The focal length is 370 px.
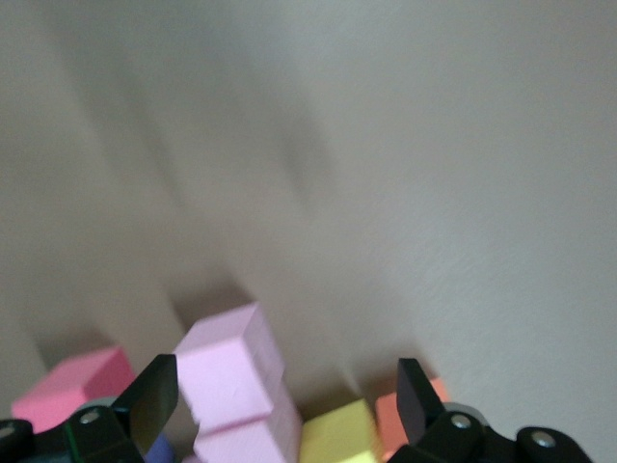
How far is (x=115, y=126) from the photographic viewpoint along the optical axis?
284 mm

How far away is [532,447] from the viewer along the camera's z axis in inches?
3.66

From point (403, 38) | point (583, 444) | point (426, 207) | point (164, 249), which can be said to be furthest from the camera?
point (583, 444)

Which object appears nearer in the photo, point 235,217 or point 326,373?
point 235,217

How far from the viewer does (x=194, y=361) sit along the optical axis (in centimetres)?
26.2

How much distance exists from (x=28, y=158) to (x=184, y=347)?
196mm

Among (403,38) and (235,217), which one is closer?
(403,38)

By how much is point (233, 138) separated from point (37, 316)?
0.241 metres

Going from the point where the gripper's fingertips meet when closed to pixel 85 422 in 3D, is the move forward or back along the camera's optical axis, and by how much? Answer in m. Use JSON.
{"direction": "back", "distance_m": 0.063}

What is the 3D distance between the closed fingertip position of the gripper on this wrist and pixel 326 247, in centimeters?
14.4

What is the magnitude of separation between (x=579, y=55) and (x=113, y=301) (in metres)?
0.403

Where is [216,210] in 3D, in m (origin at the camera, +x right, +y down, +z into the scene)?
(-0.075, -0.020, 0.295)

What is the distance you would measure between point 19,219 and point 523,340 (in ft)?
1.409

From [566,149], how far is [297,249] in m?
0.211

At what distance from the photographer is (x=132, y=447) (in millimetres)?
85

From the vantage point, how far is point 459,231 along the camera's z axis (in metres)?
0.287

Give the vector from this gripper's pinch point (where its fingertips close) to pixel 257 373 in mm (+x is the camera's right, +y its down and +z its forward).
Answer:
(-28, 36, 100)

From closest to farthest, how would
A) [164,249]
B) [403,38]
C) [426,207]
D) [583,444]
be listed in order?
1. [403,38]
2. [426,207]
3. [164,249]
4. [583,444]

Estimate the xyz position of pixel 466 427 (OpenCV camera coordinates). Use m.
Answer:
(0.042, 0.053, 0.102)

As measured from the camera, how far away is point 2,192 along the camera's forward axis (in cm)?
30.3

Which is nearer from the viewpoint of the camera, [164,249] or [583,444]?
[164,249]

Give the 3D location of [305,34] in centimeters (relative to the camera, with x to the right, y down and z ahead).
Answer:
(-0.5, -14.1, 26.0)

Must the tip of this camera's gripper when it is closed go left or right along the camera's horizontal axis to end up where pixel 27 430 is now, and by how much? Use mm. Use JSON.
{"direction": "left", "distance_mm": 65}

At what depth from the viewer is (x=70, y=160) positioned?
0.960 ft

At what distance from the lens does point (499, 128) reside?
267 millimetres

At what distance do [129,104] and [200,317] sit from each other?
17.9 centimetres

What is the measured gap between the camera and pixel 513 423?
326 millimetres
